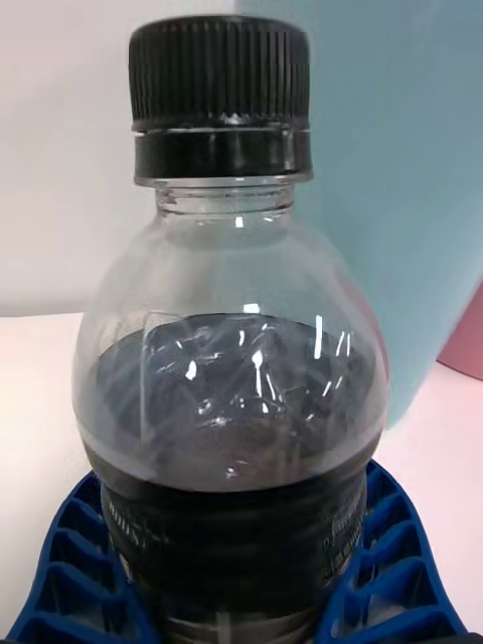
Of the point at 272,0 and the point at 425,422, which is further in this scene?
the point at 425,422

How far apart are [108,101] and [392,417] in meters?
0.265

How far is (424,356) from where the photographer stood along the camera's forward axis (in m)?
0.222

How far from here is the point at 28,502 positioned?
0.616 ft

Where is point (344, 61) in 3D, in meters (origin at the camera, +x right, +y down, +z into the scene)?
(0.036, -0.091, 0.136)

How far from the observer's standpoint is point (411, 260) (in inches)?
6.86

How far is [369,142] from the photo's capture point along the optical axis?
0.482 feet

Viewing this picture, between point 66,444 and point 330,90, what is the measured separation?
212 mm

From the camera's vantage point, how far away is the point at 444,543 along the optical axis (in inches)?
7.65

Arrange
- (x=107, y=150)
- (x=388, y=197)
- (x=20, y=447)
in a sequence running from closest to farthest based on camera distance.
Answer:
(x=388, y=197)
(x=20, y=447)
(x=107, y=150)

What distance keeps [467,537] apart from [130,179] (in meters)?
0.292

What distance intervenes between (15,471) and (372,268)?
0.202 metres

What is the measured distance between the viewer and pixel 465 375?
309mm

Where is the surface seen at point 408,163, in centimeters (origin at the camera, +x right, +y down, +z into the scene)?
(6.4, -6.1, 14.9)

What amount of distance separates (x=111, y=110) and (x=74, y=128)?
0.083 feet

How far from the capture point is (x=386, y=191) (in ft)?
0.513

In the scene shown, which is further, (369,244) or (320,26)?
(369,244)

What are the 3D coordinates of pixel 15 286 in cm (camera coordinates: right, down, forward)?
(-16.8, -2.8, 29.5)

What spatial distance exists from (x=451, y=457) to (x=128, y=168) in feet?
0.917

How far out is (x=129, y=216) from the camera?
28.8cm

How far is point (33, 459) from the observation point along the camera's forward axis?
20.7 cm

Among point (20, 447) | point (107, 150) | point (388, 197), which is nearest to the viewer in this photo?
point (388, 197)

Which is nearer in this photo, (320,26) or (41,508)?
(320,26)
